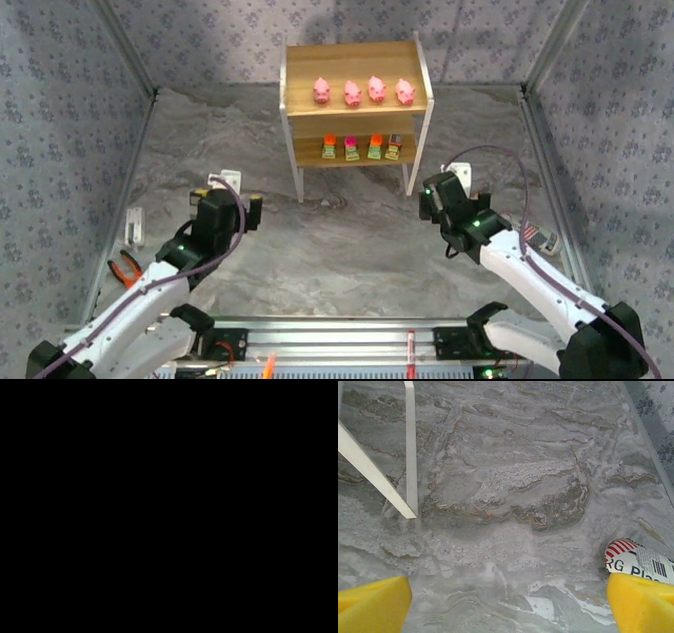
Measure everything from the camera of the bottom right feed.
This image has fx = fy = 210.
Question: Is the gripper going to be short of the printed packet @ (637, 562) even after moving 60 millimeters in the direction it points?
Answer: Yep.

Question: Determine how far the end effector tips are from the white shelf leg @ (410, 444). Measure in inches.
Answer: 9.6 inches.

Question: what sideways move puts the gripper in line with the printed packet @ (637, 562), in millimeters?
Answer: 142 millimeters to the right.

